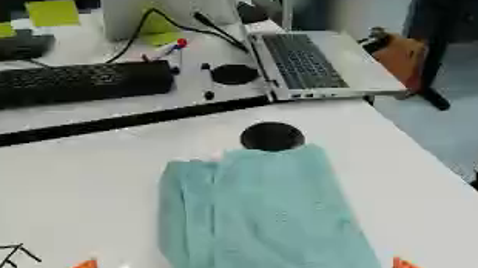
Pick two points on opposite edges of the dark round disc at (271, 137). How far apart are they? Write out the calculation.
True size: about 9.2 cm
Opposite edges: (239, 137), (304, 137)
Size in the image = 304 - 239 = 65 px
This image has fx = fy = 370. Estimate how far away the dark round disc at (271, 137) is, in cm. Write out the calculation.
Depth = focal length * true size / size in the image = 370 * 9.2 / 65 = 52.4 cm
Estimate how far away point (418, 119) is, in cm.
208.9
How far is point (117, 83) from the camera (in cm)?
59.8
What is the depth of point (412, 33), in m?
2.43
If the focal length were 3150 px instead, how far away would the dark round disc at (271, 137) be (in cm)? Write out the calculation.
Depth = focal length * true size / size in the image = 3150 * 9.2 / 65 = 445.8 cm
